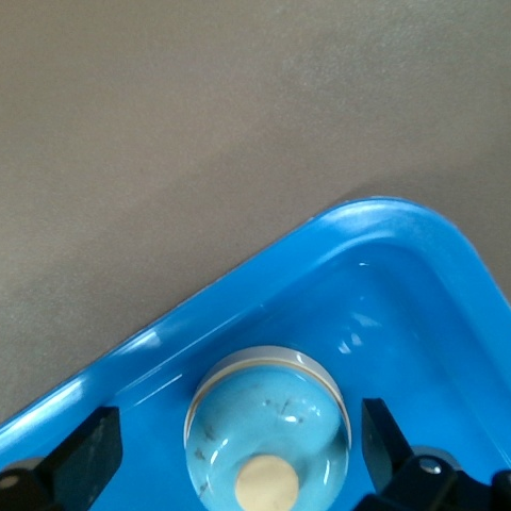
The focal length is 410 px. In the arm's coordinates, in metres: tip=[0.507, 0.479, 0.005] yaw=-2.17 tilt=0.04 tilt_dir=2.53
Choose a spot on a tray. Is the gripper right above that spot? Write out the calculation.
Tray: at (375, 287)
Spot straight below the gripper: (240, 407)
Offset right in the image ~ 0.054 m
Offset up in the image ~ 0.047 m
Image right, in the arm's axes = (cos(yaw), sin(yaw)) = (cos(-2.17), sin(-2.17)) = (-0.564, -0.826)
Image up, in the arm's axes = (-sin(yaw), cos(yaw)) = (0.826, -0.564)
Move = offset right * image right + offset up * image up = 0.054 * (-0.564, -0.826) + 0.047 * (0.826, -0.564) = (0.008, -0.071) m
Goal = tip + move = (0.507, 0.479) + (0.008, -0.071) = (0.515, 0.408) m
Distance to move = sqrt(0.008**2 + (-0.071)**2) = 0.071 m
Lined up (within 0.02 m)? 0.071 >= 0.02, so no
